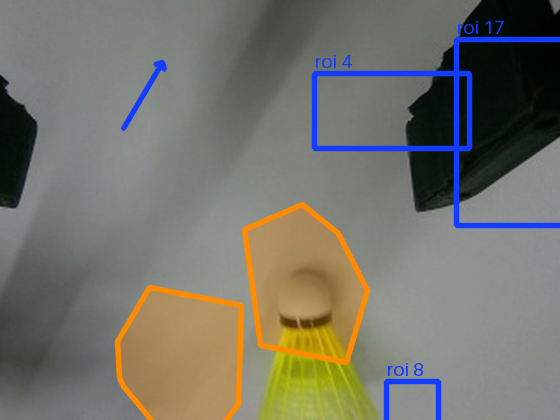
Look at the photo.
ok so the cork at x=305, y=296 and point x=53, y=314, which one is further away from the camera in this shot point x=53, y=314
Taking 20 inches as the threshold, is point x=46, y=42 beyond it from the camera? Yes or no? no
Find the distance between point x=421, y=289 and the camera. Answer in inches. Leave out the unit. 8
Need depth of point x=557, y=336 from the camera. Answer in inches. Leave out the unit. 8
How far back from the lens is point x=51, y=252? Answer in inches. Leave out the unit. 8
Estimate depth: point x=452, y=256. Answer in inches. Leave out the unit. 8
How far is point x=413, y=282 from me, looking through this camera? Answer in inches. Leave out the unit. 8
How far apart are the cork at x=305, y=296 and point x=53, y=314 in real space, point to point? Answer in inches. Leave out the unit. 6
